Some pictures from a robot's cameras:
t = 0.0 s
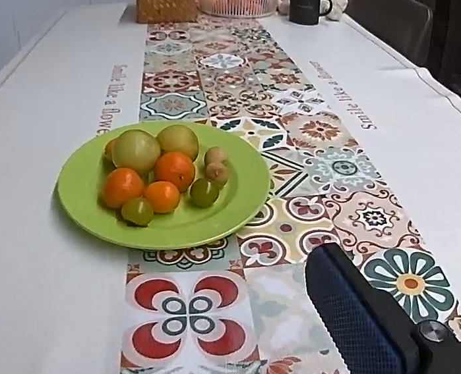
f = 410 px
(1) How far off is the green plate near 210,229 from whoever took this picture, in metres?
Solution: 0.359 m
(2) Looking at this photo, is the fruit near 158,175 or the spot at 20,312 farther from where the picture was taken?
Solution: the fruit near 158,175
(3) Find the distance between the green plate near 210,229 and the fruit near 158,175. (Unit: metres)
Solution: 0.084 m
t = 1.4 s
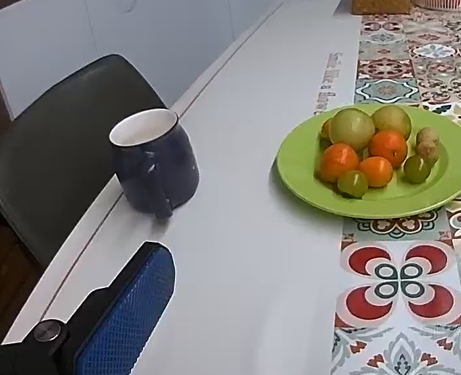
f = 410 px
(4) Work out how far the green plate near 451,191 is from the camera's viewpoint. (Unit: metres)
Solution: 0.337 m
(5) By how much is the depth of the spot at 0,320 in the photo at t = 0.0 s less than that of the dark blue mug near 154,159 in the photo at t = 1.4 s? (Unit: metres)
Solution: 0.123 m
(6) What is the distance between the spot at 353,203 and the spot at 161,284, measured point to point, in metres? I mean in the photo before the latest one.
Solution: 0.221 m
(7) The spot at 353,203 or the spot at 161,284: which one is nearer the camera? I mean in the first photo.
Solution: the spot at 161,284
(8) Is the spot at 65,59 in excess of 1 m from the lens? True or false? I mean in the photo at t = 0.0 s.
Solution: false
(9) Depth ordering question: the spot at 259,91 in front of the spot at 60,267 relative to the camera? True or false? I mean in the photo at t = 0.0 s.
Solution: false
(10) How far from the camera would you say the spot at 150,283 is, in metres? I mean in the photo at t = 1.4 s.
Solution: 0.107 m
